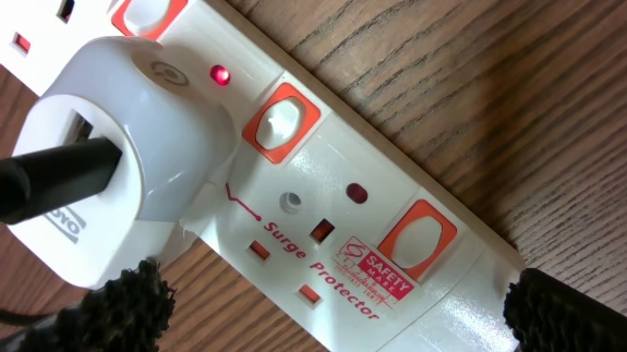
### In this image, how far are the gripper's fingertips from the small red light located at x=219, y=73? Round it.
~7 cm

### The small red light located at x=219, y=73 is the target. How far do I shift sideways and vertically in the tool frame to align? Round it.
4 cm to the left, 5 cm up

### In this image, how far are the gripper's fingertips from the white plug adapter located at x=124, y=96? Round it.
~7 cm

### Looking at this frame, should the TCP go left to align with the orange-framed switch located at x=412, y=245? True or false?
False

